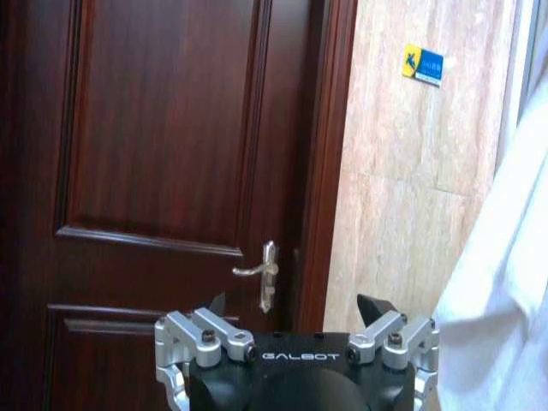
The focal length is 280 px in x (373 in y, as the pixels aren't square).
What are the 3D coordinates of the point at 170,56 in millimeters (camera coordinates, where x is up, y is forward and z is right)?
(269, 672, -261)

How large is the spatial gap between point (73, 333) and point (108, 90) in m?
0.430

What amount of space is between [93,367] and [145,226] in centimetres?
27.7

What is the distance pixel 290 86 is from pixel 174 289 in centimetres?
49.3

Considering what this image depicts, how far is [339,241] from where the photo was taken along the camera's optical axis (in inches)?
27.20

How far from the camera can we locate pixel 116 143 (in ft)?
2.133

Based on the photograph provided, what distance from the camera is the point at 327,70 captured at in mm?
662

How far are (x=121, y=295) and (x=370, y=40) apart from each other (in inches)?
30.17

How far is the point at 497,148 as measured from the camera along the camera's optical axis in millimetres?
800

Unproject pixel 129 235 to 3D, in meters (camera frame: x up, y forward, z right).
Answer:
(-0.056, 0.660, -0.355)

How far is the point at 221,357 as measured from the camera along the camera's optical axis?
13.7 cm

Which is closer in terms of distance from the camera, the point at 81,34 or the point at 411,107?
the point at 81,34

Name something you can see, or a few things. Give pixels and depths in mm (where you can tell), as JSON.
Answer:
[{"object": "door handle", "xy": [261, 271], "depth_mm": 696}, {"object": "towel", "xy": [504, 300]}]

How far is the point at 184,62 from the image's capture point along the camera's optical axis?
0.680 meters

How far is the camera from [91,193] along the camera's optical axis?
0.639m

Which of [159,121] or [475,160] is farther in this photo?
[475,160]

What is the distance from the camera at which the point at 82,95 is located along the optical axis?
2.067 ft
